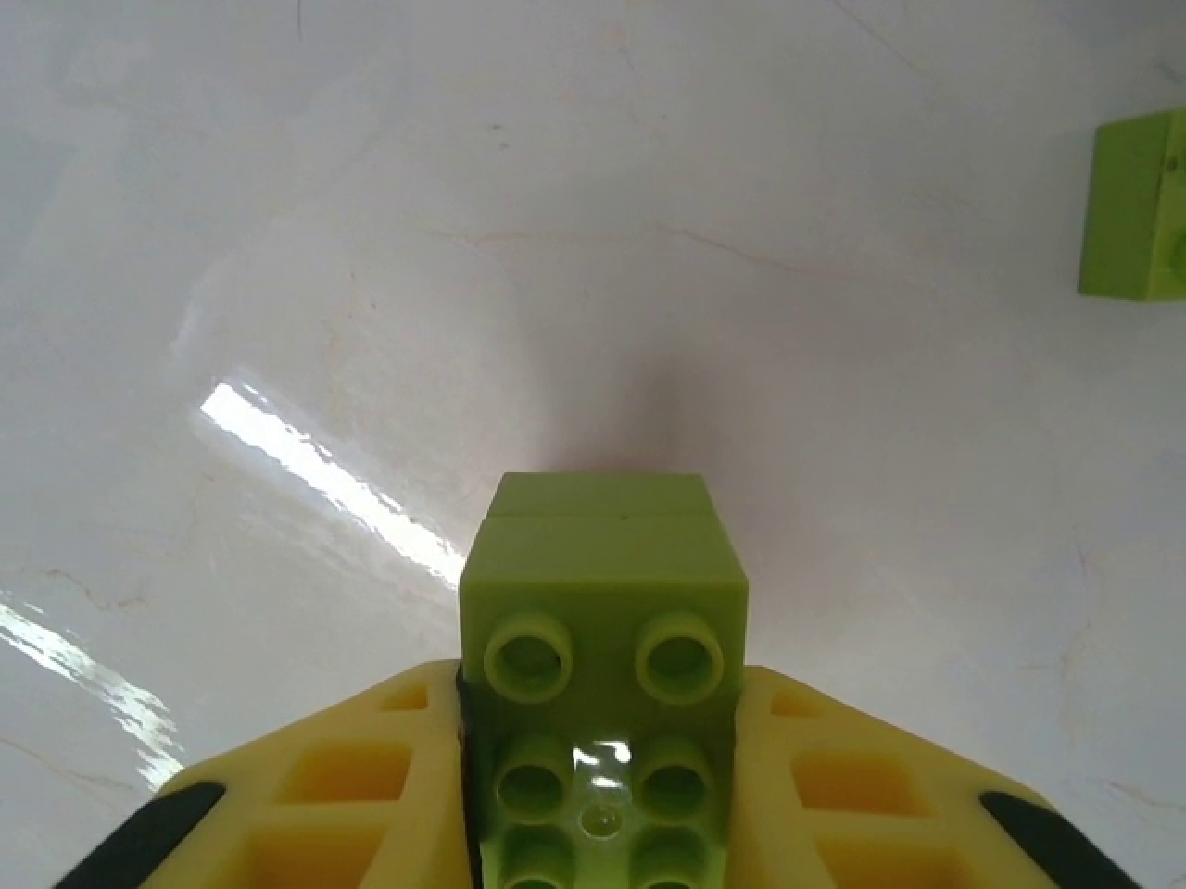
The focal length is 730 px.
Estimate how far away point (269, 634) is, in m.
0.167
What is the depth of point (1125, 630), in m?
0.165
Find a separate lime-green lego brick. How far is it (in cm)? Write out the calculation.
Location: (1135, 206)
Edge pixels: (1132, 119), (1132, 299)
Apparent span = 299 − 119 = 180 px
Physical span ≈ 3.1 cm
Distance = focal length × physical span / apparent span = 730 × 3.1 / 180 = 12.6 cm
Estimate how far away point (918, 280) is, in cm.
14.4
